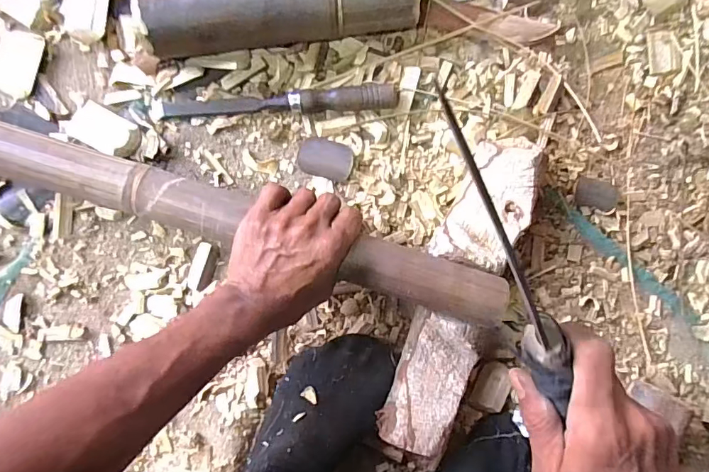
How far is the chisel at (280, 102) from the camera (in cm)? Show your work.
Edge pixels: (159, 114), (398, 94)
Real size ≈ 24.6 cm
Size in the image = √((398 − 159)² + (114 − 94)²) = 240 px
Focal length ≈ 470 px
Distance from the camera = focal length × real size ÷ size in the image = 470 × 24.6 ÷ 240 = 48.2 cm
